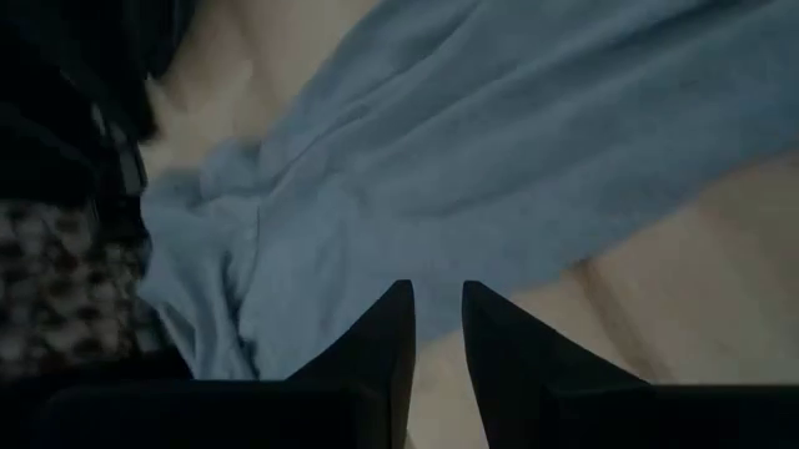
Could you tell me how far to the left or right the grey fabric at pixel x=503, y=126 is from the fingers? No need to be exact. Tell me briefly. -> 4 centimetres to the right or so.
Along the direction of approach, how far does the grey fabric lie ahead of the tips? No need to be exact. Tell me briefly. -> Roughly 11 centimetres ahead of the tips.
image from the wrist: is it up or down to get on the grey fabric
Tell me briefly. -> Up from the camera's view.
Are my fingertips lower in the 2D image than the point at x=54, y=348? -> No.
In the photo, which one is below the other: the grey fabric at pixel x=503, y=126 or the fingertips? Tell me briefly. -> In the photo, the fingertips are below the grey fabric at pixel x=503, y=126.
